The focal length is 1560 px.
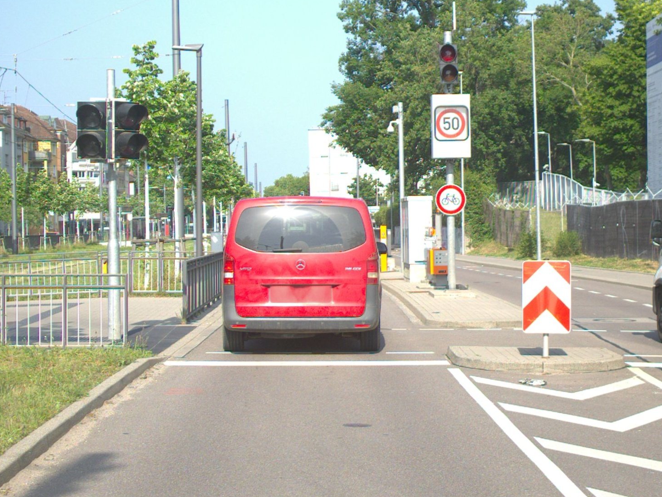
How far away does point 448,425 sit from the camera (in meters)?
12.0

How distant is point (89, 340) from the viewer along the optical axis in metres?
20.0

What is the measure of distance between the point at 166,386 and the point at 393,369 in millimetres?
2828

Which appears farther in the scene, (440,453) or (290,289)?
(290,289)

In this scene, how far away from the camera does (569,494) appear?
8.91m

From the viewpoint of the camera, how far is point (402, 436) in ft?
37.1

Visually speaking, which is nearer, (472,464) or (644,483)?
(644,483)

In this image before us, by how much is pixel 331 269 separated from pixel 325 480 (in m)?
8.12

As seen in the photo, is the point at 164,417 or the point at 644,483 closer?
the point at 644,483

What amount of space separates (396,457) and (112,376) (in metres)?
5.08

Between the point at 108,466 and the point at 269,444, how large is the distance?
1.47 m

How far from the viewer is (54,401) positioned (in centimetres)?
1232

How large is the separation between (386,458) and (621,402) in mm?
3986

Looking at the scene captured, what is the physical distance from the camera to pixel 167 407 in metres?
13.0

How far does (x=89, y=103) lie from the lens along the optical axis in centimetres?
2000

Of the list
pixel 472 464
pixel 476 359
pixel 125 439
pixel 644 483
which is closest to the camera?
pixel 644 483

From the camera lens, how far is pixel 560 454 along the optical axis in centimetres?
1050

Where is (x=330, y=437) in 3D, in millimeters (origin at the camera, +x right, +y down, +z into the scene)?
(-6, 1351, 11267)

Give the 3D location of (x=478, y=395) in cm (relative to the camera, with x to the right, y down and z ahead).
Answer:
(133, 131, 1409)

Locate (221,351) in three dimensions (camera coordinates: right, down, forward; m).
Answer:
(-1.32, 1.23, 18.69)

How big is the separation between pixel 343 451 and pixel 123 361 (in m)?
6.02

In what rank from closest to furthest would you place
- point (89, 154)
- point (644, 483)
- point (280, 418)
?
point (644, 483) < point (280, 418) < point (89, 154)

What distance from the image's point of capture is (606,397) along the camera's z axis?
45.7 ft
